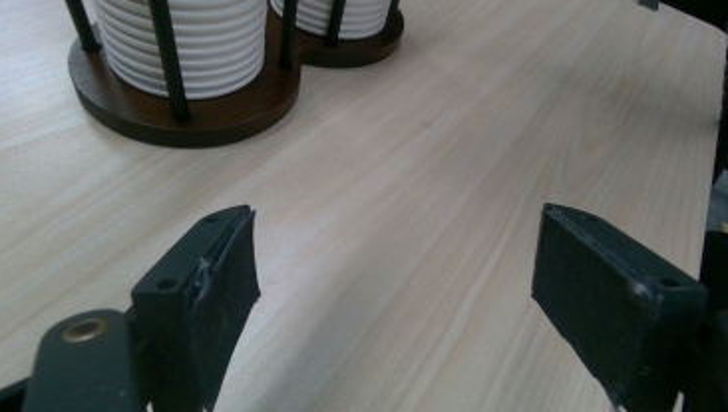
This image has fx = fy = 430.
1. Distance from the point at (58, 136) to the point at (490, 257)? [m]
Approx. 0.19 meters
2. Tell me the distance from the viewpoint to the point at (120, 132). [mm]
Approx. 184 millimeters
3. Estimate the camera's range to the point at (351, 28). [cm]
Approx. 25 centimeters
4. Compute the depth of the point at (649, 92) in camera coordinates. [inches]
Approx. 13 inches
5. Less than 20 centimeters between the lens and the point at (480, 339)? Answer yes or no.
Yes
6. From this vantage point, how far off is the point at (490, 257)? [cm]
Approx. 19 centimeters
